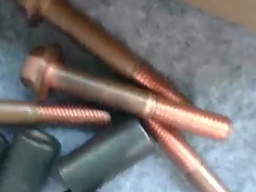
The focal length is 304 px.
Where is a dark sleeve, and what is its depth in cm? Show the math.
Location: (102, 158)
Opposite edges: (64, 183), (144, 129)
Apparent size = sqrt((144 - 64)^2 + (183 - 129)^2) = 97 px
Actual size ≈ 3.6 cm
Depth = focal length * actual size / apparent size = 304 * 3.6 / 97 = 11.3 cm
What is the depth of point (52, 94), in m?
0.122
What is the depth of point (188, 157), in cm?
11.6
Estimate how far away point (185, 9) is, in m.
0.110
